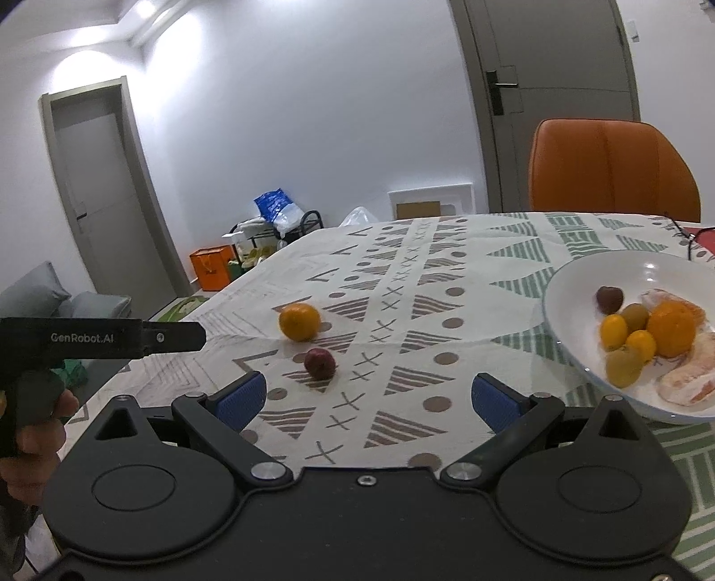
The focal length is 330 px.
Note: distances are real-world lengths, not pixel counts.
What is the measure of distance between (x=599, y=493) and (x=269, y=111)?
2171 mm

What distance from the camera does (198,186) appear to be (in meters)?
2.244

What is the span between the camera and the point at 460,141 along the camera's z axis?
4.938ft

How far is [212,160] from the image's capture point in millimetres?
2079

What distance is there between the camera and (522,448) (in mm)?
62

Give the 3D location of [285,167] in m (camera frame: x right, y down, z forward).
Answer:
(-0.506, -0.792, 1.925)

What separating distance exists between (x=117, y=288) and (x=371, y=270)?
8.421 ft

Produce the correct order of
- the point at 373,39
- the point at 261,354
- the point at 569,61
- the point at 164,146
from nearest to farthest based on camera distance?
the point at 261,354, the point at 569,61, the point at 373,39, the point at 164,146

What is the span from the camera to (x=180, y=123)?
200.5cm

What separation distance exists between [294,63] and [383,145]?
744mm

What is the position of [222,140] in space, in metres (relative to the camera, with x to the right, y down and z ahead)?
(-1.002, -1.074, 1.972)

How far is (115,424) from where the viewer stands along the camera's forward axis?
65mm

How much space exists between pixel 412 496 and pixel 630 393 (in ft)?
0.633

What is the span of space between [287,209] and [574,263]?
1.869m

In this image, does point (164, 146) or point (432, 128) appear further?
point (164, 146)

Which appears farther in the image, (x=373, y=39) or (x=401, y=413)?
(x=373, y=39)

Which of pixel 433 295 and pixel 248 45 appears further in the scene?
pixel 248 45

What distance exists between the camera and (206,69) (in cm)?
171.3

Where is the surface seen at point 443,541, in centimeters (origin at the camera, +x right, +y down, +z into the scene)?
(1.1, 3.7, 3.9)

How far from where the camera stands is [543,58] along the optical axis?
1119 millimetres

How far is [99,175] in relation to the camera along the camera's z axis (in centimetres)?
185.1

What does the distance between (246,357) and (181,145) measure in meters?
2.547

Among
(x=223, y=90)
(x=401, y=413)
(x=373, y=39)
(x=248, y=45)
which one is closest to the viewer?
(x=401, y=413)
